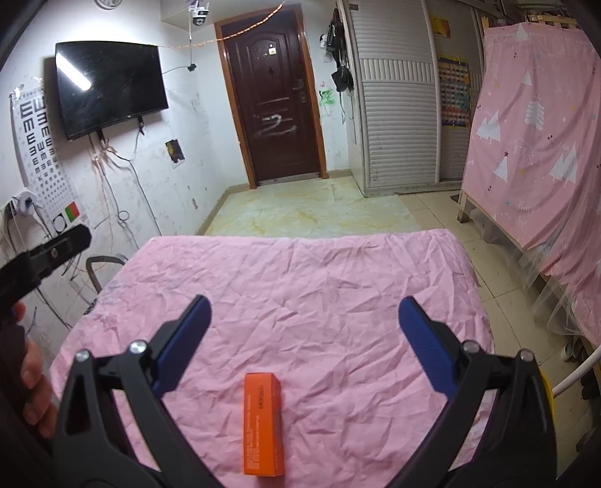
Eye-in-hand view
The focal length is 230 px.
Judge whether the point at (400, 79) lies more than 0.7 meters away from the camera.
=> Yes
Estimate the distance from the camera to the point at (162, 99).
=> 1.22 meters
How long would a straight line from the point at (162, 99) to the point at (218, 396) be?
=> 1.82 meters
Camera-wise, the point at (412, 408) or the point at (279, 231), which is closer?
=> The point at (412, 408)
